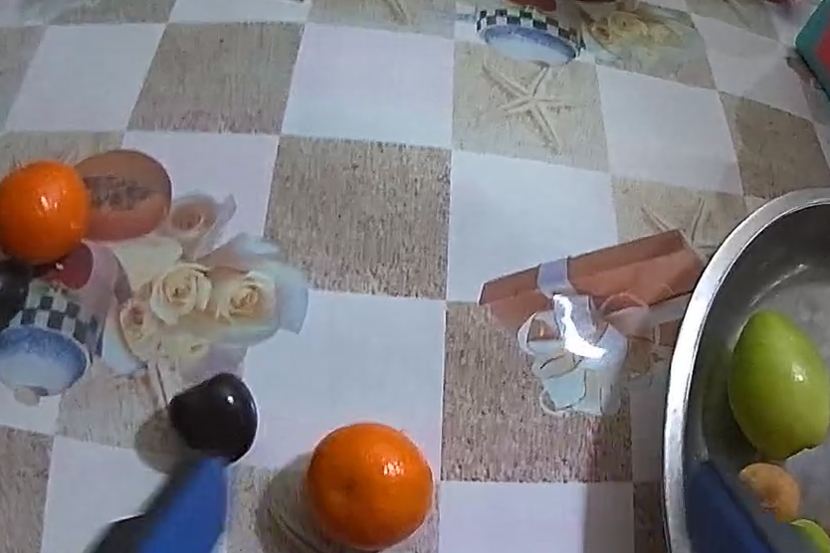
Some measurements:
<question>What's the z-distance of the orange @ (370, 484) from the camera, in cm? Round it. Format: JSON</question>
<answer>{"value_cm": 16}</answer>
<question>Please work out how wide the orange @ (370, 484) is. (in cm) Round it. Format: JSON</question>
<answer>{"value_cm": 4}</answer>
